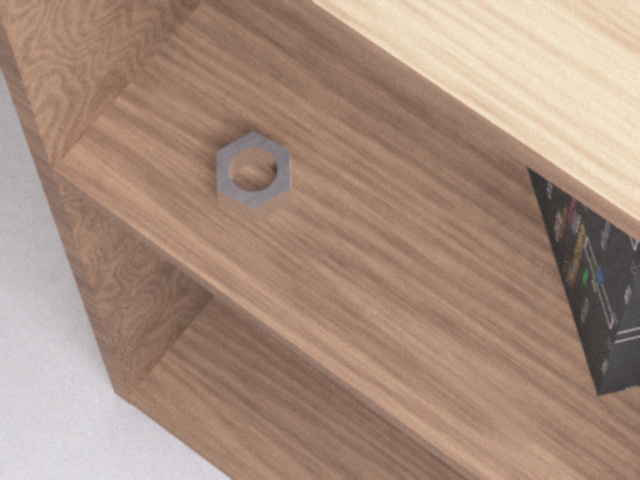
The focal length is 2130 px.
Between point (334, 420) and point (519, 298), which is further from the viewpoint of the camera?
point (334, 420)

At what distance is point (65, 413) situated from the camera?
1.01 meters

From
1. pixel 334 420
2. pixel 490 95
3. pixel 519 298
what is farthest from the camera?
pixel 334 420

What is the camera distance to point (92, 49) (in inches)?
28.57

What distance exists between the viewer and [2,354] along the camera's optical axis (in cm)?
102.1

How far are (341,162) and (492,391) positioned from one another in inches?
3.93

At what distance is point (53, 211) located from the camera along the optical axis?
80.7cm

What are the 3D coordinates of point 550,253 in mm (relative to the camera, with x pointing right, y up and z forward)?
(80, -5, 743)

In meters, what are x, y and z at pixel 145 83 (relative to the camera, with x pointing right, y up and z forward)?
(-0.063, 0.057, 0.771)

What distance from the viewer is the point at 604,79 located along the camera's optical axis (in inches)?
18.82

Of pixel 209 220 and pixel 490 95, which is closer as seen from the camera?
pixel 490 95

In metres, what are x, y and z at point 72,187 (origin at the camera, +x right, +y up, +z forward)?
(-0.088, 0.019, 0.762)

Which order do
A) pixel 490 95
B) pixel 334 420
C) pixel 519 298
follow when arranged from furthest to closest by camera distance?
pixel 334 420 > pixel 519 298 > pixel 490 95

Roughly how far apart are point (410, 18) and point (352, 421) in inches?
20.74

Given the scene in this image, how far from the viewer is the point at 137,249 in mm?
886

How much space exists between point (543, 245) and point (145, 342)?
28.0 centimetres

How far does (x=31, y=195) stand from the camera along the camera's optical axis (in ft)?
3.45

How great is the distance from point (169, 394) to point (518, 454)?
316 mm

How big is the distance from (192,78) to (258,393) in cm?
26.4

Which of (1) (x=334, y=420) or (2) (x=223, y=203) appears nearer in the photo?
(2) (x=223, y=203)

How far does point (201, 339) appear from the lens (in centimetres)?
101.1

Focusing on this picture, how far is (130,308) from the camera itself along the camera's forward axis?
92.5 centimetres

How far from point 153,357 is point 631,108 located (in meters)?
0.55
